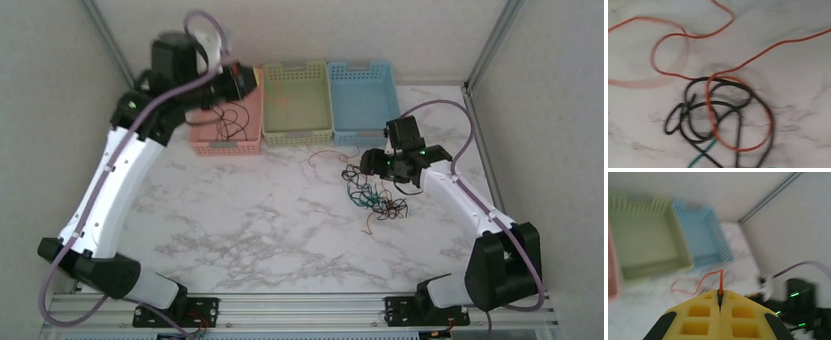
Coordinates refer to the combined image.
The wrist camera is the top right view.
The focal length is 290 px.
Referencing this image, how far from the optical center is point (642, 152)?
0.242 m

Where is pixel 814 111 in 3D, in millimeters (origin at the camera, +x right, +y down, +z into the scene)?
(67, 19, 203)

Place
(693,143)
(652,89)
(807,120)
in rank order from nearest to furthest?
1. (807,120)
2. (693,143)
3. (652,89)

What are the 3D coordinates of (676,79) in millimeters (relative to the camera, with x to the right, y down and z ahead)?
(-35, -3, 242)

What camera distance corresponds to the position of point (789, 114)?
8.19 inches

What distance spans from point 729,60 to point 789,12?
56 mm

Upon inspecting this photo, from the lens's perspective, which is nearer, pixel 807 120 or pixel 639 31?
pixel 807 120

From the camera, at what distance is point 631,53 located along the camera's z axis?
0.260 metres

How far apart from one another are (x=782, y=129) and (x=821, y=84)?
4.2 centimetres

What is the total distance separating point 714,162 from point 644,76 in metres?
0.094

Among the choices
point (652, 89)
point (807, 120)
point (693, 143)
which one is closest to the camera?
point (807, 120)

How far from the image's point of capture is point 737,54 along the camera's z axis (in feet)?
0.749

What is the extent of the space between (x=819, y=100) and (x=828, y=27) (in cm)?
5.2

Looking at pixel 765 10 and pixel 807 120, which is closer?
pixel 807 120

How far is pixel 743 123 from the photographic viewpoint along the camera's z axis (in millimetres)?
218

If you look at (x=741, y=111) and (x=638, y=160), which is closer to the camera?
(x=741, y=111)

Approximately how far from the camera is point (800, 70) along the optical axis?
211 millimetres

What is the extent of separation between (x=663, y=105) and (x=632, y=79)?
1.47 inches

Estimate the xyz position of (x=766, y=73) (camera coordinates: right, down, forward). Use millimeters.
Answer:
(35, -8, 218)

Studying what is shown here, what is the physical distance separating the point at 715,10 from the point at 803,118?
109 millimetres

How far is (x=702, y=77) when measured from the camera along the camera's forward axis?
228 millimetres

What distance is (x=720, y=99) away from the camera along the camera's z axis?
227mm

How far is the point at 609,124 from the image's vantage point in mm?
257
